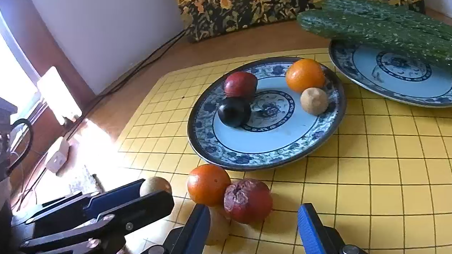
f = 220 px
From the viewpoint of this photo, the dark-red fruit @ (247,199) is 0.13 m away.
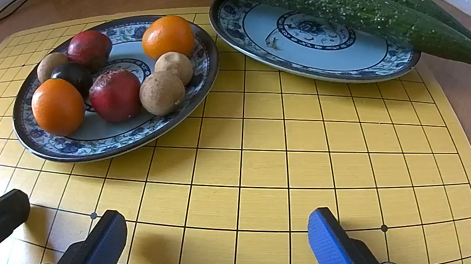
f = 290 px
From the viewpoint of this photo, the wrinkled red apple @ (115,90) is 0.14 m away.
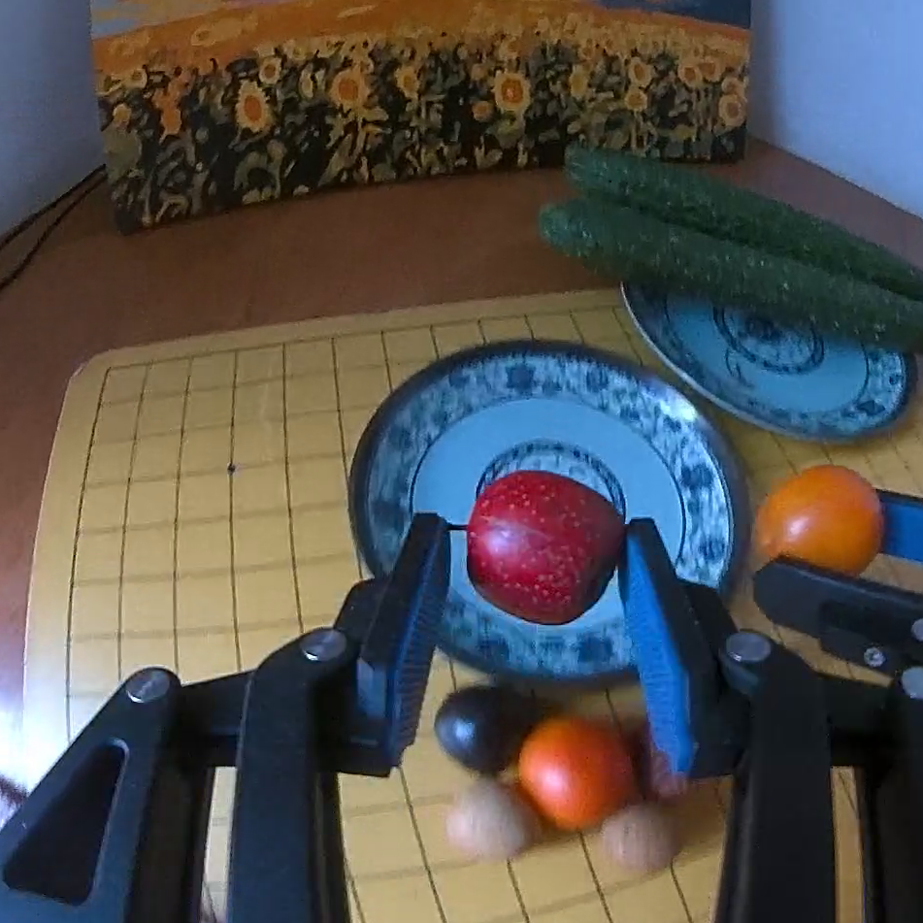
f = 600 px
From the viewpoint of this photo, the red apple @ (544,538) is 0.11 m away.
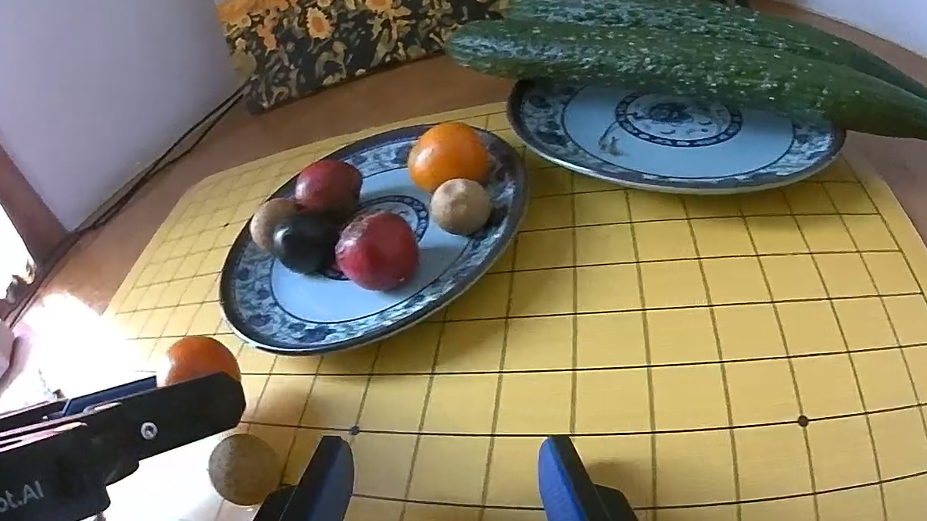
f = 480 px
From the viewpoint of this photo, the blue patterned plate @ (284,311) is 0.20 m away.
